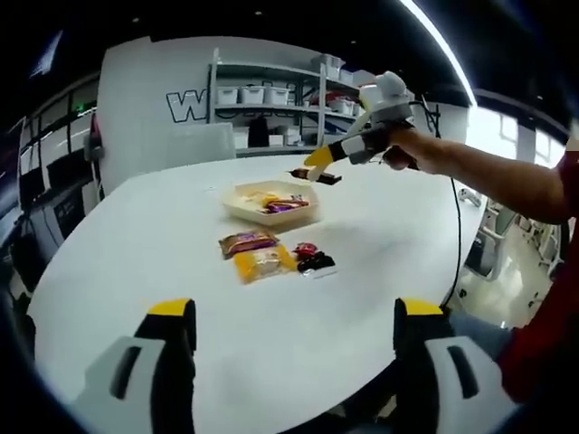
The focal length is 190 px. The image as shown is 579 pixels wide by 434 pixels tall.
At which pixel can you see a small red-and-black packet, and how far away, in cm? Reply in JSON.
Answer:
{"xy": [310, 260], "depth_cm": 25.0}

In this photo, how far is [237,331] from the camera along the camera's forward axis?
15.7 cm

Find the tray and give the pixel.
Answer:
(251,207)

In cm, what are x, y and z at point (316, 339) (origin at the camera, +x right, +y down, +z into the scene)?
(2.2, 11.6, 15.3)

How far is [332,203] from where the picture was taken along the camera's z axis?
47.0cm

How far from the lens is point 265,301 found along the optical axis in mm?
196

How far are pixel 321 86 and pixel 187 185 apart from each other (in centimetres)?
244.8

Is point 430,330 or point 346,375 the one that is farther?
point 346,375

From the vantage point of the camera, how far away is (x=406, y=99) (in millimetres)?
201

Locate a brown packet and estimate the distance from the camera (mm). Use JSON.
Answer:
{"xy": [245, 243], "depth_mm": 272}

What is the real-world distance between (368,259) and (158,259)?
326mm

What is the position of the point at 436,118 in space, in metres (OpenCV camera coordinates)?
(1.668, -1.135, 1.517)

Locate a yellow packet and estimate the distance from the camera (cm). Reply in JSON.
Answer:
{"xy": [261, 262], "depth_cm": 23.6}

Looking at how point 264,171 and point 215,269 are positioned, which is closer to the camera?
point 215,269

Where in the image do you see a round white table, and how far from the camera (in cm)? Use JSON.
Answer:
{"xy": [135, 244], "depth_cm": 26.7}

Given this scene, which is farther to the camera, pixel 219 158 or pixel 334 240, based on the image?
pixel 219 158

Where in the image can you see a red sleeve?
(568, 194)

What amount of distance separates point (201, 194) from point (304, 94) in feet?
10.06

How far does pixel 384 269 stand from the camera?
0.25 metres

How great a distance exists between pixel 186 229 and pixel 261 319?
24.9 cm

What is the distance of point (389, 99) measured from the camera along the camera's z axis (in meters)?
0.21

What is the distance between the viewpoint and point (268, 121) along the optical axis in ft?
8.70

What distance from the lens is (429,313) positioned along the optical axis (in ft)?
0.25
